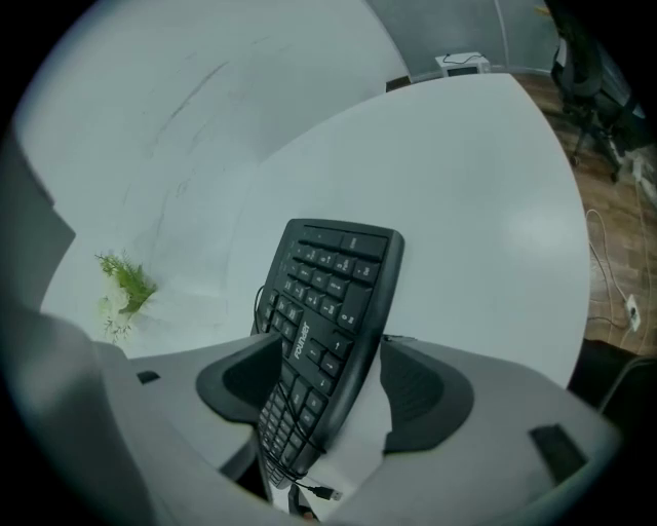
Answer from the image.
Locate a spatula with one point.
I don't see a spatula.
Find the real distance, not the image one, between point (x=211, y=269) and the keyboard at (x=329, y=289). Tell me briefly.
Estimated: 422 mm.
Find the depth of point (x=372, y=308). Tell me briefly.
109 mm or so.
